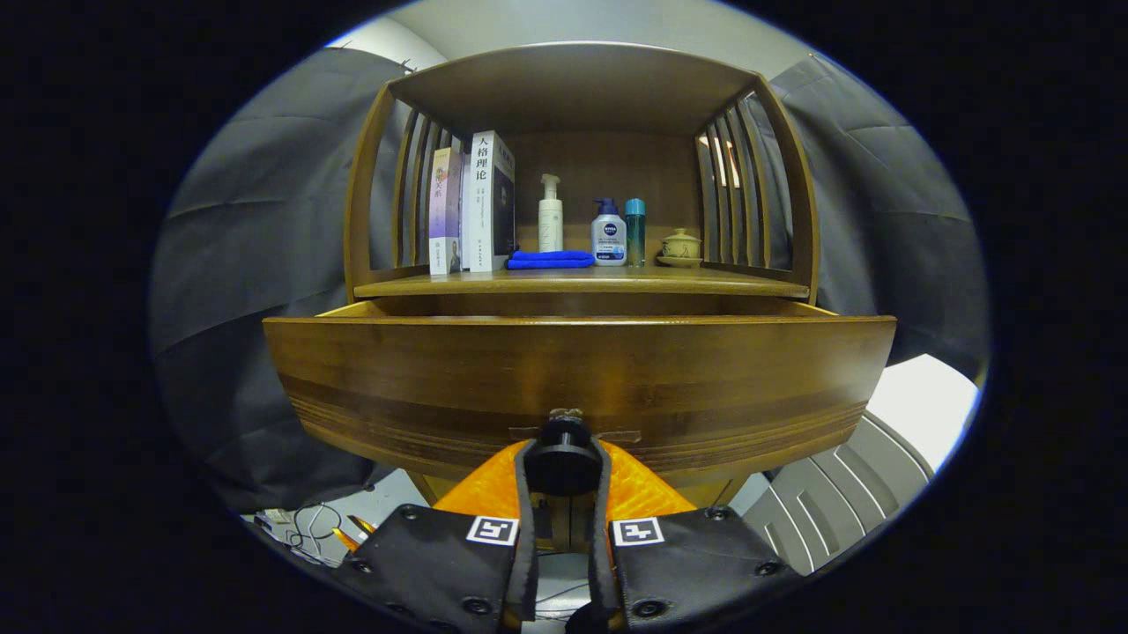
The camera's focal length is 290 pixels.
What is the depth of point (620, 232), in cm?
46.1
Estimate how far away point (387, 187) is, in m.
0.71
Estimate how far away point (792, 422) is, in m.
0.14
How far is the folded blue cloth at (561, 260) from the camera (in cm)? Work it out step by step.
Actual size ~ 13.2 cm
Opposite edges: (508, 260), (595, 260)
Size in the image = 595 - 508 = 87 px
Depth = focal length * actual size / size in the image = 290 * 13.2 / 87 = 44.0 cm
